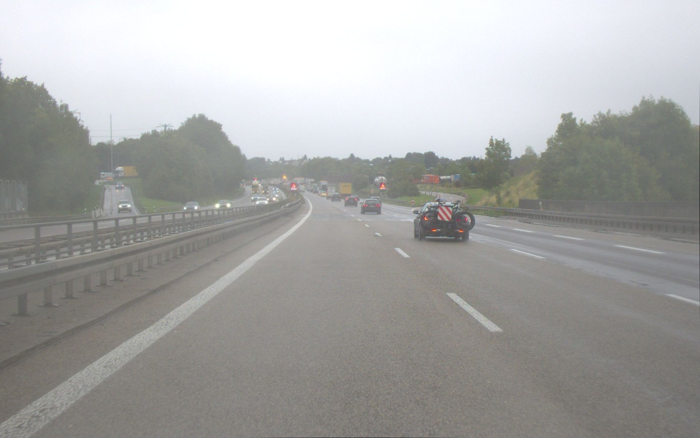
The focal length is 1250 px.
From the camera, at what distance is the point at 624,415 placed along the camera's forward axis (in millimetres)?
9291

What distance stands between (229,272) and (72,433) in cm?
1885

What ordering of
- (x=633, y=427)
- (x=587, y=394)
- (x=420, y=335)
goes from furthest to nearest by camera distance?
1. (x=420, y=335)
2. (x=587, y=394)
3. (x=633, y=427)

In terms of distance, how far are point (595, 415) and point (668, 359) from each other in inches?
146

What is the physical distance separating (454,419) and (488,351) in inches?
163

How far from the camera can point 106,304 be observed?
17780 mm

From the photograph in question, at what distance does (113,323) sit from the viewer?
50.9 feet

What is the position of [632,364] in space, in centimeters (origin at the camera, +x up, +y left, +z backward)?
(-148, -284, -1244)

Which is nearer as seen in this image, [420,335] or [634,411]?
[634,411]

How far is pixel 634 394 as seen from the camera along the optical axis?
34.3 feet

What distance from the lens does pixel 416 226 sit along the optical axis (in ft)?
144

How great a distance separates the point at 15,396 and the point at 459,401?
3527 mm

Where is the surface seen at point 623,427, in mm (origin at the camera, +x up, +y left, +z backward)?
(-1477, -1930, -8736)

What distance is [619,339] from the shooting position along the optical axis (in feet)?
47.6

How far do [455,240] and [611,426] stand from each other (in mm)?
35154

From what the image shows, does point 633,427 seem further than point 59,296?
No

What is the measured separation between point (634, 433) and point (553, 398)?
1.44m

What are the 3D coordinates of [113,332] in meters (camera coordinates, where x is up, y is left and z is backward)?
(-1.39, 2.79, -14.89)

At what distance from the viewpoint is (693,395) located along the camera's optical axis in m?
10.2

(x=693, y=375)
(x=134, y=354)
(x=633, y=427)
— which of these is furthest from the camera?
(x=134, y=354)

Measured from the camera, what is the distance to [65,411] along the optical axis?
9.26 m

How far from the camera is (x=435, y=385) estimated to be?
10.7 m

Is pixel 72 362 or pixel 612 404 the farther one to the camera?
pixel 72 362
